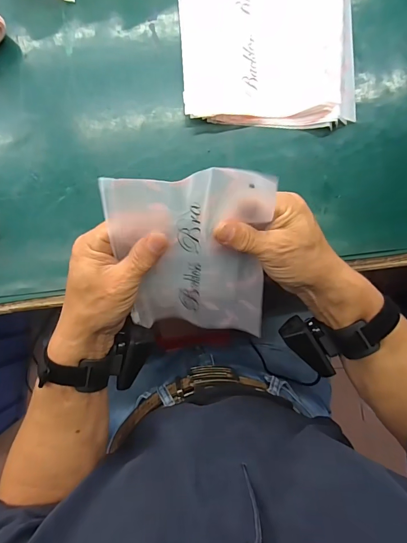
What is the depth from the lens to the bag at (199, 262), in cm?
33.2
